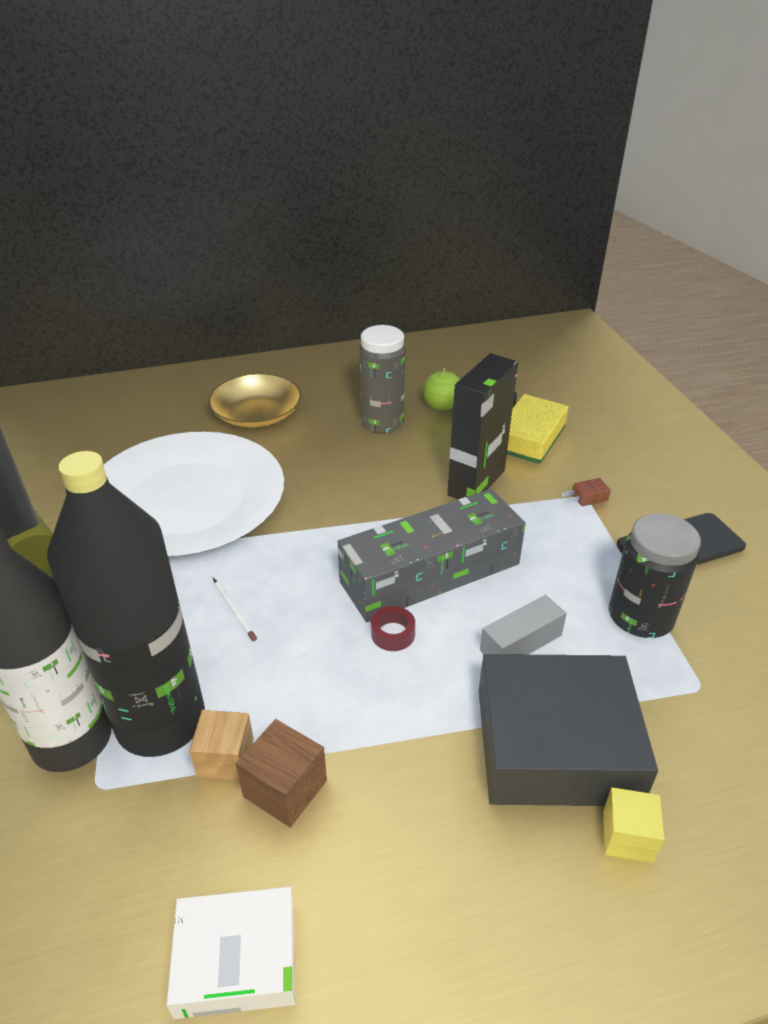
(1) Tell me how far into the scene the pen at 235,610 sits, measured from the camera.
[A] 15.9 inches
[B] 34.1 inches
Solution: B
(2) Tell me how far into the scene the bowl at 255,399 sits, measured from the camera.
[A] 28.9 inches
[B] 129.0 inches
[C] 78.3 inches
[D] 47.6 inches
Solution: D
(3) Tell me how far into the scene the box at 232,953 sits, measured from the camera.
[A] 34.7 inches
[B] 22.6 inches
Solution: B
